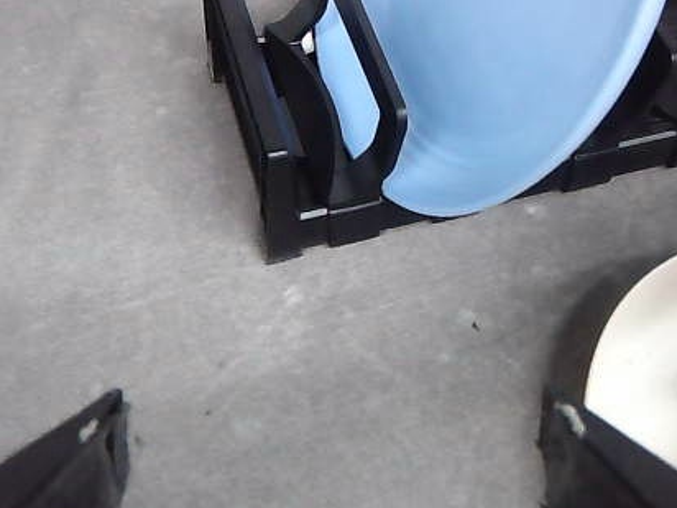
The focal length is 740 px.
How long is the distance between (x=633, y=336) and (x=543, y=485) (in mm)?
73

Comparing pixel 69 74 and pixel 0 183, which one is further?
pixel 69 74

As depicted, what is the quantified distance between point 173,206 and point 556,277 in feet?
0.593

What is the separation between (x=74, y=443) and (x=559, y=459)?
7.0cm

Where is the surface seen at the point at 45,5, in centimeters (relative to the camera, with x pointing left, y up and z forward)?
(15.8, 13.4, 40.0)

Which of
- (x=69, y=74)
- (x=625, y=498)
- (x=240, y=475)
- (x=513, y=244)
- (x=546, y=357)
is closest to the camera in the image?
(x=625, y=498)

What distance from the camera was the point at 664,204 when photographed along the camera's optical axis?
1.215 ft

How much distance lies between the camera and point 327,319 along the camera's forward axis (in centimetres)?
32.6

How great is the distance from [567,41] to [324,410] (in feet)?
0.555

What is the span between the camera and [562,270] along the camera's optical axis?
0.348 meters

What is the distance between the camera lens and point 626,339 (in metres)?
0.313

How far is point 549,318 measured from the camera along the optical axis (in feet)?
1.100

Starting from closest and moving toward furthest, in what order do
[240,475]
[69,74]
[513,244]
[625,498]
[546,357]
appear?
[625,498] < [240,475] < [546,357] < [513,244] < [69,74]

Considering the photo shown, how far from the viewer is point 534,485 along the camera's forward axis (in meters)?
0.299

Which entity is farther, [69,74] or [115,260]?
[69,74]

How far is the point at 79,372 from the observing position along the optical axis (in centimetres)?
30.5

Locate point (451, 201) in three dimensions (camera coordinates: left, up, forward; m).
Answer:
(-0.045, 0.021, 0.295)

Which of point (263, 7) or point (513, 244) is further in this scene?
point (263, 7)

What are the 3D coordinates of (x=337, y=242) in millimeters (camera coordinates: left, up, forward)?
(0, 5, 341)

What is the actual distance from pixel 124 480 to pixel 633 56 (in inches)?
7.47

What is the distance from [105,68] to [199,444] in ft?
0.665

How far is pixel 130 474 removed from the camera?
0.289m

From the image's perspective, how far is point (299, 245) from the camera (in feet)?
1.095
